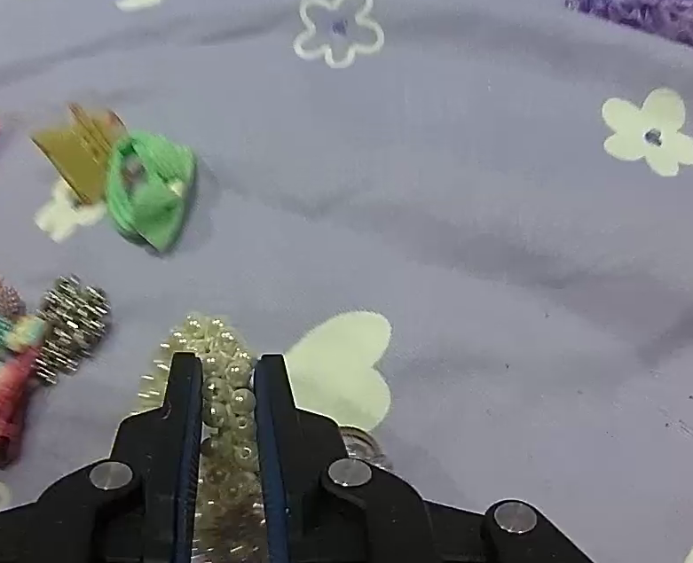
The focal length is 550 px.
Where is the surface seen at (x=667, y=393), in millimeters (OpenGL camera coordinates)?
(97, -34, -140)

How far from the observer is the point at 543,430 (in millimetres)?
144

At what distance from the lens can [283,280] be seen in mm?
184

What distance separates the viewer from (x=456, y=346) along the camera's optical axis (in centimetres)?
16.2

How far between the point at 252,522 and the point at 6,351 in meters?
0.12

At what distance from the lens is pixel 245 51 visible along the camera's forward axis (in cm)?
24.1

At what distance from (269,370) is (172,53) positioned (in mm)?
208

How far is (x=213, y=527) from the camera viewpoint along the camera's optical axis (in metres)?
0.12

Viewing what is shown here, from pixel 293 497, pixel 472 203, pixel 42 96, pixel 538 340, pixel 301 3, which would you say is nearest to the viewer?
pixel 293 497

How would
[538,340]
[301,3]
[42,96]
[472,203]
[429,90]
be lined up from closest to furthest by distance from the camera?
[538,340]
[472,203]
[429,90]
[301,3]
[42,96]

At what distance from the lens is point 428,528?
72mm

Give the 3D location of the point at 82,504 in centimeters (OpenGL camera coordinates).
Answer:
(-3.6, -3.3, -6.6)

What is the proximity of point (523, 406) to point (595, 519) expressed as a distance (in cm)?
4.0

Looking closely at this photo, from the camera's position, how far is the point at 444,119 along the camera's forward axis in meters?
0.20

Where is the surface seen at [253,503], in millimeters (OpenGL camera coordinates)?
(-19, -52, -119)

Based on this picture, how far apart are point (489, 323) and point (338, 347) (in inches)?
1.85

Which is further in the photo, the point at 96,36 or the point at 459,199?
the point at 96,36

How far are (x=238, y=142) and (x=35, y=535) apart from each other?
0.18 metres

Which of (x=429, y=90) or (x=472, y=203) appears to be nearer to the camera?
(x=472, y=203)

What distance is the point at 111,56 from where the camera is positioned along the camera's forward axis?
265mm

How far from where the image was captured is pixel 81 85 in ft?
0.86

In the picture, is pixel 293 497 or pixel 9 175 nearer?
pixel 293 497

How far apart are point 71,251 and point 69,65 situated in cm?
14.2
